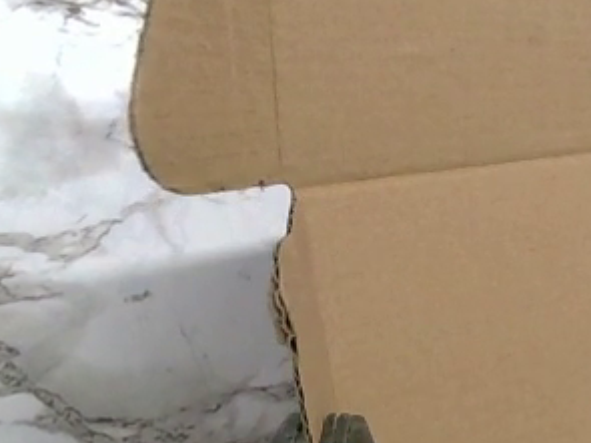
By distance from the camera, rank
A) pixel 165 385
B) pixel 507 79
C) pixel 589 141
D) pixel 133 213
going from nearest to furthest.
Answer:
pixel 507 79, pixel 589 141, pixel 165 385, pixel 133 213

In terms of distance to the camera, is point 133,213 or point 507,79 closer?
point 507,79

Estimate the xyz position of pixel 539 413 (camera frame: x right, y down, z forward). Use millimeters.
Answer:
(69, 54, 211)

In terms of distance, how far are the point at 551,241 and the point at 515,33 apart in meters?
0.06

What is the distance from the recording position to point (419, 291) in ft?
0.63

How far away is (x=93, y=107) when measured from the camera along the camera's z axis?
342mm

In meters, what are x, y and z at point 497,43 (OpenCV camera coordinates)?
(0.053, -0.046, 0.208)

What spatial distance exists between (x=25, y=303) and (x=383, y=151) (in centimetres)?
15.6

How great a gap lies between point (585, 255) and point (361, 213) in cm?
8.4

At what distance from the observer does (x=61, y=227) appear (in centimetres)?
30.5

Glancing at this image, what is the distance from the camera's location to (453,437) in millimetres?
192

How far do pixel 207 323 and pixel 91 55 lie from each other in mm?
131

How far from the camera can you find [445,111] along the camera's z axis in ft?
0.65

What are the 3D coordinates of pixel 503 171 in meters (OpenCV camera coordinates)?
(0.056, -0.013, 0.212)

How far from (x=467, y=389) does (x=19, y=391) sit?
0.15 m

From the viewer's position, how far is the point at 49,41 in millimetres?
352

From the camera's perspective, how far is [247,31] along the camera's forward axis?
0.17 meters

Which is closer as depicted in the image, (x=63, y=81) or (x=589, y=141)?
(x=589, y=141)

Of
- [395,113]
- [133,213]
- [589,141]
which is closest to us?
[395,113]

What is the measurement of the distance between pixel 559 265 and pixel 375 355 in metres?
0.07

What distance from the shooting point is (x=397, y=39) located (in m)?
0.19

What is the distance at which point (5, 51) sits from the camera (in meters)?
0.34
